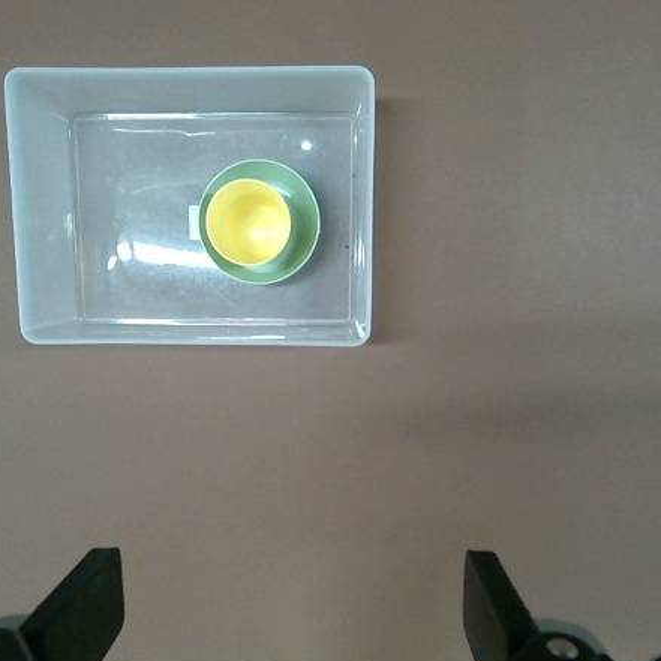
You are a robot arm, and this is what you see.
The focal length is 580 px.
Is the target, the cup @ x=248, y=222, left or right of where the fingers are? For alignment with the cup @ x=248, y=222, the direction of travel is left.
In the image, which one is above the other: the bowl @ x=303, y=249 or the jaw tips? The bowl @ x=303, y=249 appears above the jaw tips in the image.
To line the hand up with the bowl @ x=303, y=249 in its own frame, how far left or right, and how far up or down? The in-plane displacement from the gripper axis to the bowl @ x=303, y=249 amounts to 0.016 metres to the left and 0.138 metres up.
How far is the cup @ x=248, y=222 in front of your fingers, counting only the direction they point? The approach depth from the fingertips to the cup @ x=248, y=222 is about 0.385 metres.
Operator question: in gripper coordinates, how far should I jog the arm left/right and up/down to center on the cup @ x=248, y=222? Aligning the claw with the cup @ x=248, y=222 in the gripper frame takes 0.066 metres to the left and 0.161 metres up.
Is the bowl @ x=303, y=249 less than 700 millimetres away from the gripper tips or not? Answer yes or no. Yes.
